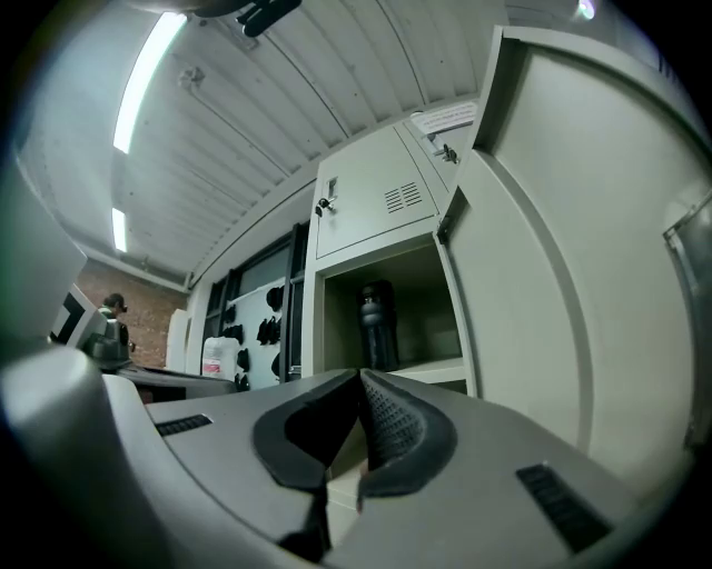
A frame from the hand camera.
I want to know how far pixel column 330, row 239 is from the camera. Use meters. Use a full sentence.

In this image, the depth of pixel column 330, row 239 is roughly 0.374m.

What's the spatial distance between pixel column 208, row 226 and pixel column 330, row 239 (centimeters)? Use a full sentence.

The vector from pixel column 208, row 226 to pixel column 330, row 239 has a length of 295.8cm.

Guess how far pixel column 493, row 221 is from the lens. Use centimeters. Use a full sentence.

Looking through the camera, pixel column 493, row 221 is about 12.7cm away.

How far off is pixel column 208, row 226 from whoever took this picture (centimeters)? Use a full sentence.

From the lens, pixel column 208, row 226 is about 205.2cm away.

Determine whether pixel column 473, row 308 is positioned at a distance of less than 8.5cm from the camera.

no

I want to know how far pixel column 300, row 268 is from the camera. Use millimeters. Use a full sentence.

The depth of pixel column 300, row 268 is 1743mm.

